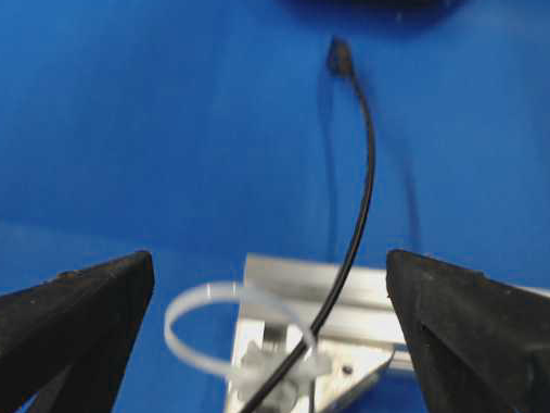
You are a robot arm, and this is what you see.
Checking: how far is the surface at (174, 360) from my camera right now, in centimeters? 25.7cm
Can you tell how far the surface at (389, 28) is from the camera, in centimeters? 36.0cm
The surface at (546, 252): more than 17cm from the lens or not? yes
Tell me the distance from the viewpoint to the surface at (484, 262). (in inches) 11.3in
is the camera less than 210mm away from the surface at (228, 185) no
